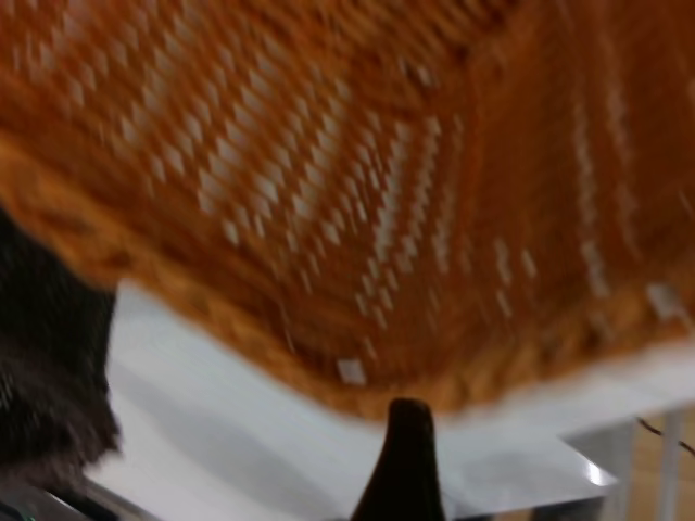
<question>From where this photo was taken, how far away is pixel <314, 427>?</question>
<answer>Maybe 440 mm.</answer>
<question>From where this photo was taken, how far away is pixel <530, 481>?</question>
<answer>Maybe 372 mm.</answer>
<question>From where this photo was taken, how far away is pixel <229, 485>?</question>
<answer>Maybe 616 mm.</answer>
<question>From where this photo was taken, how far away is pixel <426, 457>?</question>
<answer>Maybe 103 mm.</answer>
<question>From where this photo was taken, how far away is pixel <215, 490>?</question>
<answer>Maybe 643 mm.</answer>
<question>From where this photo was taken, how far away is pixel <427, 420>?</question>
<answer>Maybe 115 mm.</answer>
